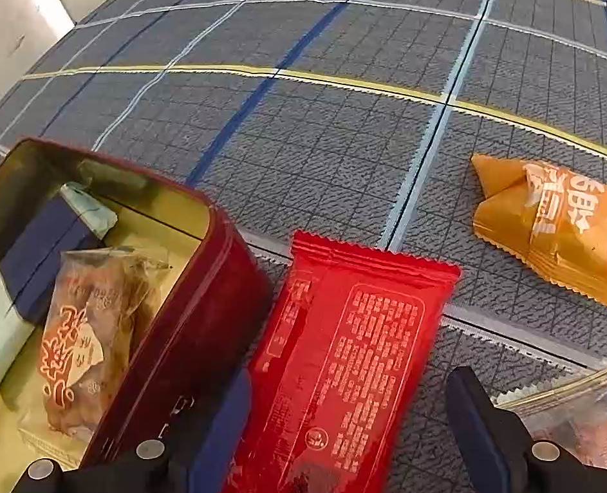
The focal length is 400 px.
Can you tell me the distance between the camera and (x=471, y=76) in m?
0.194

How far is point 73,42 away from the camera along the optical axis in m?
0.408

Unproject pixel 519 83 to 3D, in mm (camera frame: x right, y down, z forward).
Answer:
(118, -94, 184)

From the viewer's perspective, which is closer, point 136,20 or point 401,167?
point 401,167

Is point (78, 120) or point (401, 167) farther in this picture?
point (78, 120)

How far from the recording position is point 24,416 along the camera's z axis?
152 millimetres

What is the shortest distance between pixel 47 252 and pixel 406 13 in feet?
0.899

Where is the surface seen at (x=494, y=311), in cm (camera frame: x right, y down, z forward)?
(6.7, 2.3, 12.7)

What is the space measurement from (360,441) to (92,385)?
0.100 m

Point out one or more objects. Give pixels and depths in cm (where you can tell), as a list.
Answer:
- red packet (345, 367): 11.8 cm
- orange packet (558, 226): 10.6 cm
- clear bag (590, 425)

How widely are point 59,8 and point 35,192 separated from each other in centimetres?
93.7

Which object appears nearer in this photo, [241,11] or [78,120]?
[78,120]

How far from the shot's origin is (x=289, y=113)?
20.5 cm

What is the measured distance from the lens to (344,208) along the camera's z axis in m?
0.165

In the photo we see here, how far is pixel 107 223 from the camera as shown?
18.1 centimetres

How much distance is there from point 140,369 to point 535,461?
0.099 meters

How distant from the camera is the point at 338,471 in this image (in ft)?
0.333

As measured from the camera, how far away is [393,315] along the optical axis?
123mm
